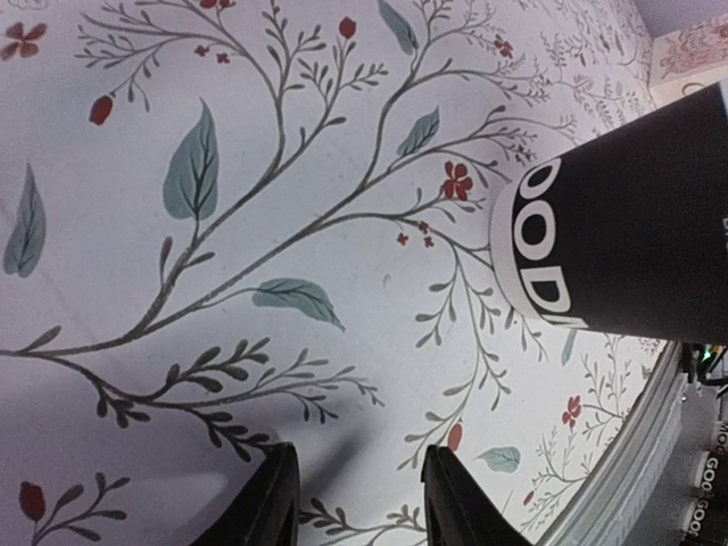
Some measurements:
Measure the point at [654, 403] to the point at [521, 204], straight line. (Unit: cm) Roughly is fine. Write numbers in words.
Twenty-six centimetres.

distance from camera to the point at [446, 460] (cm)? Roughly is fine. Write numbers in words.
Eight centimetres.

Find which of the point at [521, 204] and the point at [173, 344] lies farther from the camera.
The point at [521, 204].

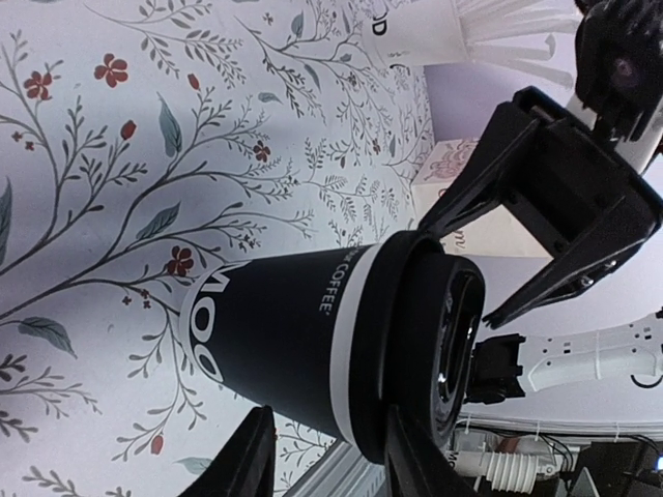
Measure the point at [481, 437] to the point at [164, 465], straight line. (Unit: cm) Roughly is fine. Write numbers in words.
Eighty-three centimetres.

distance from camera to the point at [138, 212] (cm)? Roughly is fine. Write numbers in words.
Fourteen centimetres.

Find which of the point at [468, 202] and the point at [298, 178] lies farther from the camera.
The point at [298, 178].

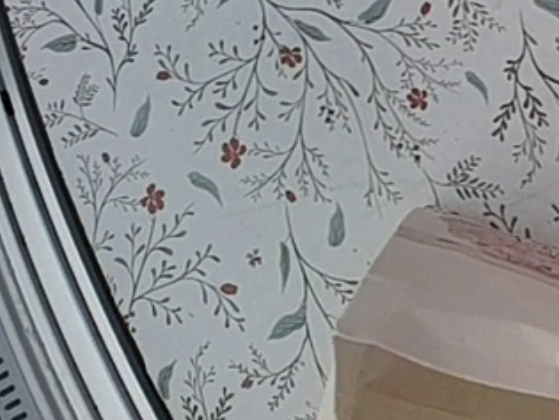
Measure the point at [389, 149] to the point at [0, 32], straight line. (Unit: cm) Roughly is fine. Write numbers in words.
Thirty-three centimetres.

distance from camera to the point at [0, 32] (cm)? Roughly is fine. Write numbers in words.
Forty-five centimetres.

